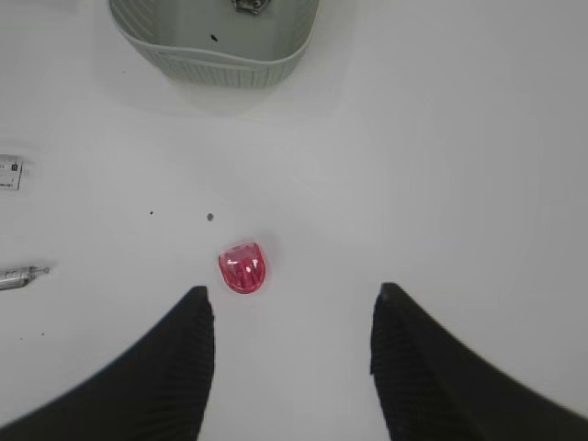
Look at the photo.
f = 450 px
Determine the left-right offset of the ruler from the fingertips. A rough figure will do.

23 centimeters to the left, approximately.

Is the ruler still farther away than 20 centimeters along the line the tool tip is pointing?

Yes.

